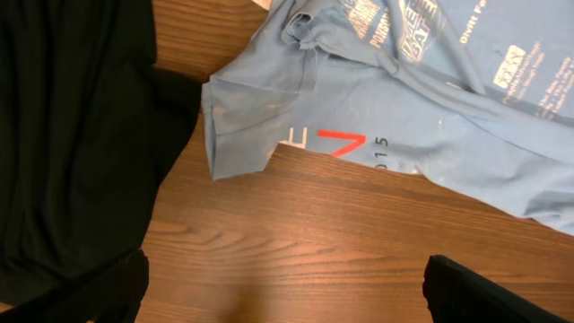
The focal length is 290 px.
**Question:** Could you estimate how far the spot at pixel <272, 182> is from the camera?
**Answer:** Roughly 34.1cm.

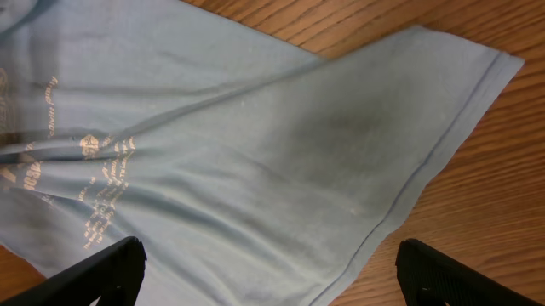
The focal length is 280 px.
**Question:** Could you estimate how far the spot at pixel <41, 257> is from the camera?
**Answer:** Roughly 36.8cm.

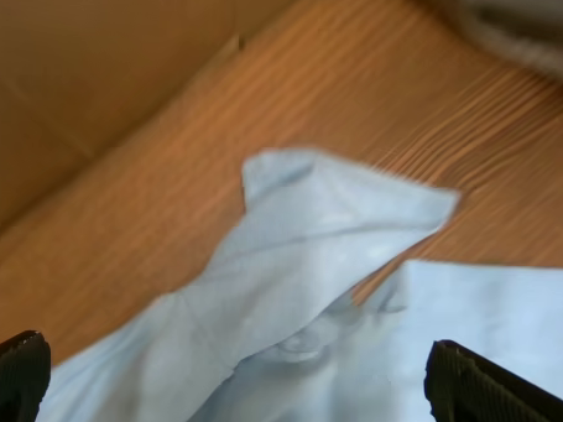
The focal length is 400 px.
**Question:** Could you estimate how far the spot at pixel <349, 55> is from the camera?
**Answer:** Roughly 28.0cm.

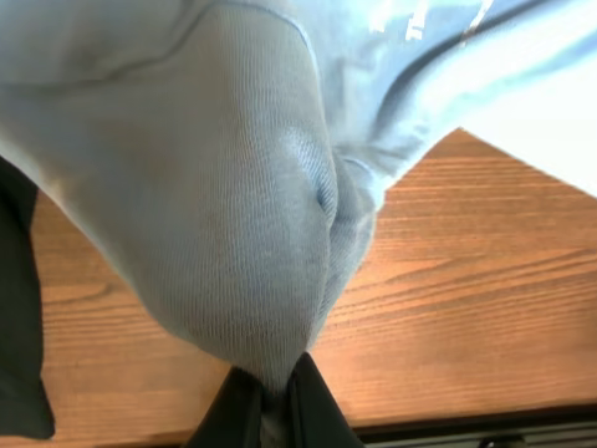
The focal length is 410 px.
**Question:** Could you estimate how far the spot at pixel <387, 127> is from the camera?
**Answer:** Roughly 23.7cm.

